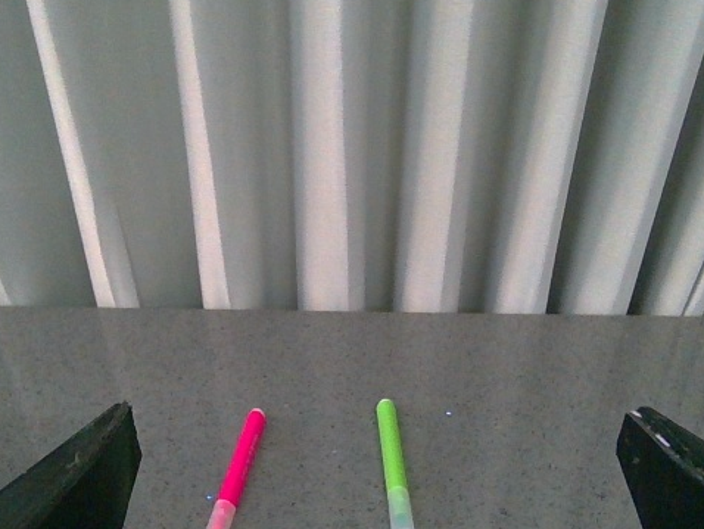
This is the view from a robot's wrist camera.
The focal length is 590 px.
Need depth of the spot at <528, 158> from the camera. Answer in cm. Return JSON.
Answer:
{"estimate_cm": 59.3}
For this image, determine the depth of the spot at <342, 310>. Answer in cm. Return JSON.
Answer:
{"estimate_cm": 67.1}
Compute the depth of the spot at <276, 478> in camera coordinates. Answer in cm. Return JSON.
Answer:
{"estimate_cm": 43.6}
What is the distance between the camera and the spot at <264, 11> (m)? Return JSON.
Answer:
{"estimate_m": 0.561}
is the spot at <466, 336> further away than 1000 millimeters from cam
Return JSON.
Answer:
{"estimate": false}
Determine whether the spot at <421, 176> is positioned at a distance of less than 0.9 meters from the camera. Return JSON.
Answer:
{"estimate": true}
